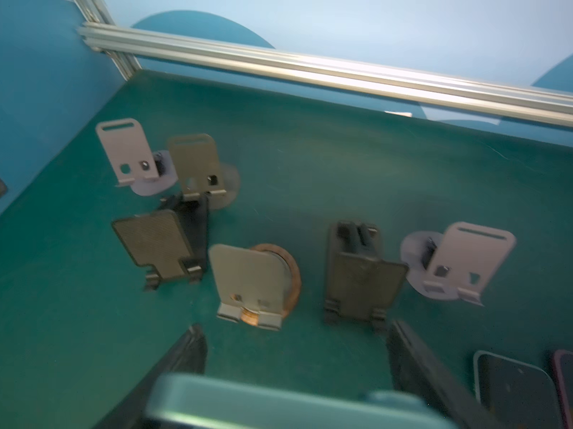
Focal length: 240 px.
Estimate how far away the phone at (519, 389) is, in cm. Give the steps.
Real size ≈ 8.0 cm
Opposite edges: (475, 389), (555, 389)
Size in the image = 555 - 475 = 80 px
Depth = focal length * real size / size in the image = 240 * 8.0 / 80 = 24.0 cm
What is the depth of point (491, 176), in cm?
37.3
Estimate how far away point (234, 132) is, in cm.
43.8
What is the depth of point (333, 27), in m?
0.378
